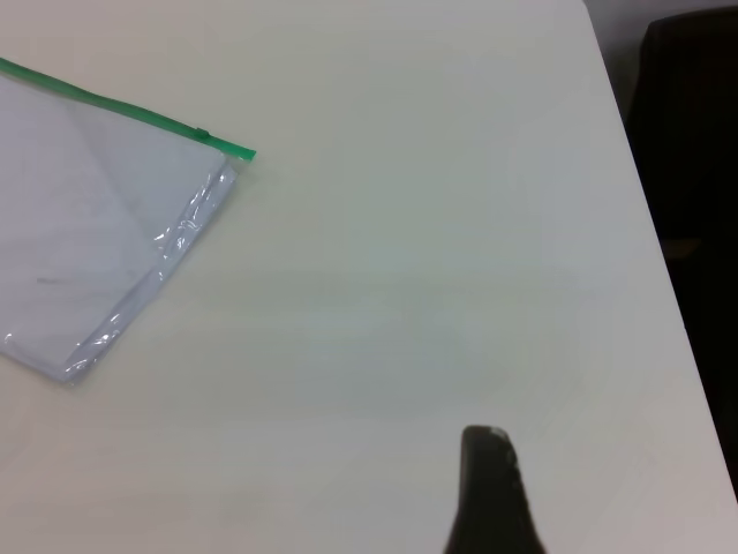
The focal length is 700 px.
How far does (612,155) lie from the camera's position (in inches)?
24.24

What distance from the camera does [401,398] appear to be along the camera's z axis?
491 mm

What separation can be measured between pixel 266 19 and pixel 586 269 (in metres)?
0.394

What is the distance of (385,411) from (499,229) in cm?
18.4

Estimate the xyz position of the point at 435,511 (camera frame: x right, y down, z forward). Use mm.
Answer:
(46, 146, 451)

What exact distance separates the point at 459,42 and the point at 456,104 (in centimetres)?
8.4

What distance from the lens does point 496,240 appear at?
56.4 centimetres

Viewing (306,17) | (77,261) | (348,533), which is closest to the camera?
(348,533)

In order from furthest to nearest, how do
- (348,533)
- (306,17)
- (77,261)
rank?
(306,17), (77,261), (348,533)

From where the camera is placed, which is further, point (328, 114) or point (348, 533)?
point (328, 114)

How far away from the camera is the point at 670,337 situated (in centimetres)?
52.3

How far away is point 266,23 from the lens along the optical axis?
692mm

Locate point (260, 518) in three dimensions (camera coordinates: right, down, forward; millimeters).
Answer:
(-65, 149, 445)

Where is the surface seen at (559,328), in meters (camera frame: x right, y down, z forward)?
(0.147, 0.034, 0.524)

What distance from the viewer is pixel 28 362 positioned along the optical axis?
0.497 meters

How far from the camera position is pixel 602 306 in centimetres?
53.5

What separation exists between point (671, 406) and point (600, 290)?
3.93 inches

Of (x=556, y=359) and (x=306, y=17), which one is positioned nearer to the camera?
(x=556, y=359)

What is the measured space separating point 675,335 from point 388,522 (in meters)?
0.255

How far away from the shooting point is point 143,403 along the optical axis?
48.4cm

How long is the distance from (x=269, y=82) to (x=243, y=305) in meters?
0.236

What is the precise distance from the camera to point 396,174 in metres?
0.596
